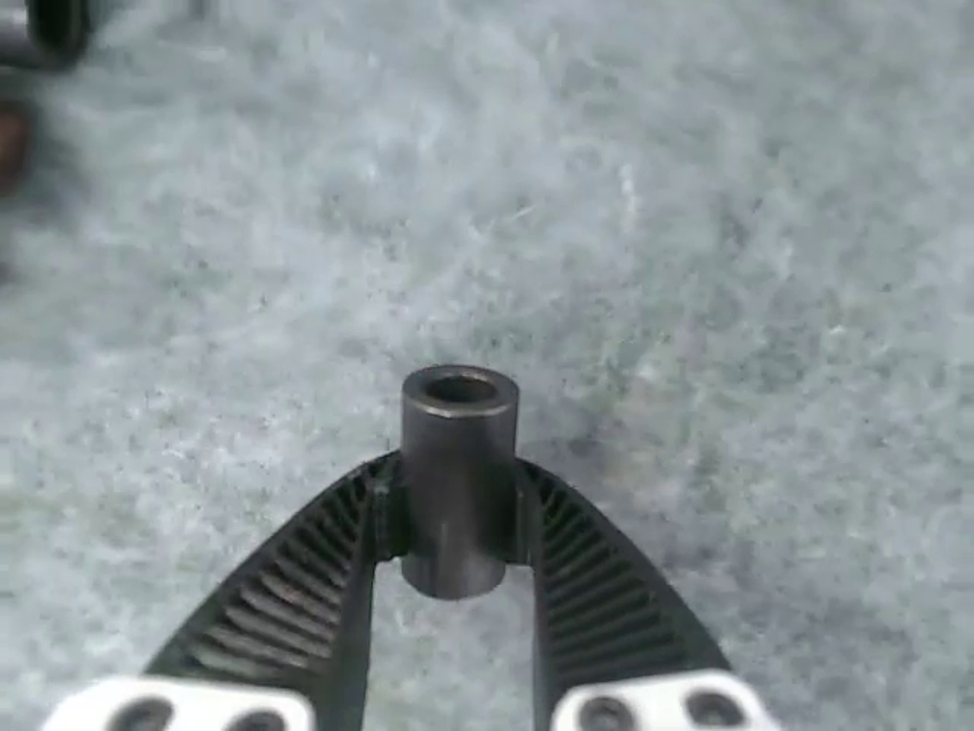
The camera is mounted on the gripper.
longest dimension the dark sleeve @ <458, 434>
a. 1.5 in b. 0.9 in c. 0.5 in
a. 1.5 in

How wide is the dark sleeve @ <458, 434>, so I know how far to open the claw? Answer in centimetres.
1.9 cm

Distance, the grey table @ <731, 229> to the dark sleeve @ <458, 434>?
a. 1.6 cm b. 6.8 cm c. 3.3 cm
b. 6.8 cm

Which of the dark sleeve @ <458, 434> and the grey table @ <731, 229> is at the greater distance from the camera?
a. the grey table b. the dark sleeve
a. the grey table

